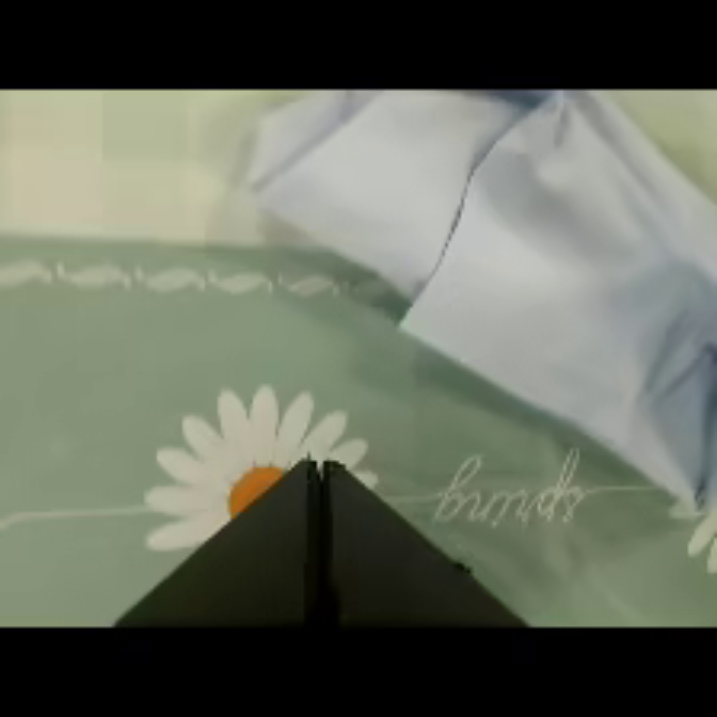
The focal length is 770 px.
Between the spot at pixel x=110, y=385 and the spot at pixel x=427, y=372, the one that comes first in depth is the spot at pixel x=110, y=385.
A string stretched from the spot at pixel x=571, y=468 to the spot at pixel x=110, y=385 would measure 10 in.
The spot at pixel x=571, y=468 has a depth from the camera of 17 in.
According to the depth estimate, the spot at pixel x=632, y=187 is 17 in from the camera.
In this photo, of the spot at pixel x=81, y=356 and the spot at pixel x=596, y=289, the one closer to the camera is the spot at pixel x=81, y=356.
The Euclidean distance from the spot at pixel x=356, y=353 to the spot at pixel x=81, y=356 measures 5 in.
